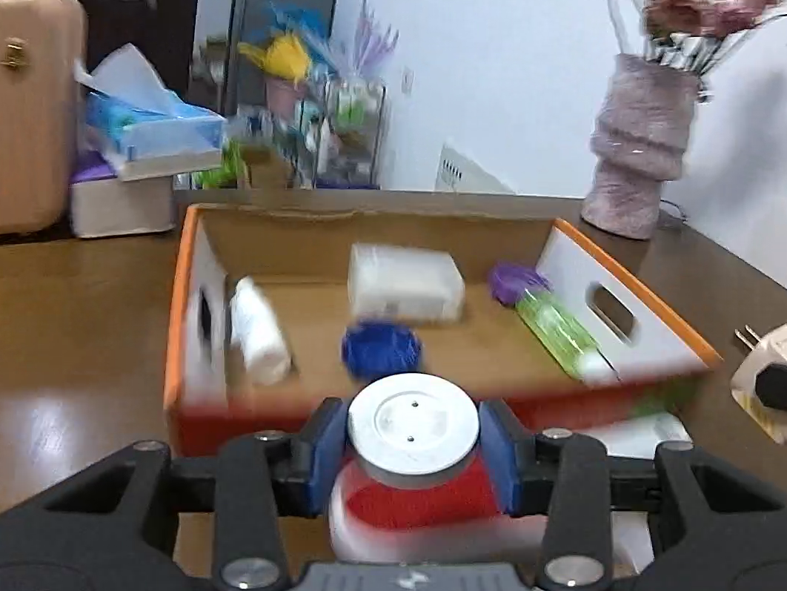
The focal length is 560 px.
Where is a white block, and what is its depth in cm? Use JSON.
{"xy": [406, 281], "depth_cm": 41.0}
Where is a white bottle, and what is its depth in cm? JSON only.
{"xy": [258, 328], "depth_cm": 34.2}
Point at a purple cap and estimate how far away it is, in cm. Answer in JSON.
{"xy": [517, 282], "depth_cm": 47.3}
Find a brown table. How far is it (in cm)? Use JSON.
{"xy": [10, 374], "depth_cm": 28.4}
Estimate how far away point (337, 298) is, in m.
0.436
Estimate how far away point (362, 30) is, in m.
2.293
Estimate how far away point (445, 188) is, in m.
1.626
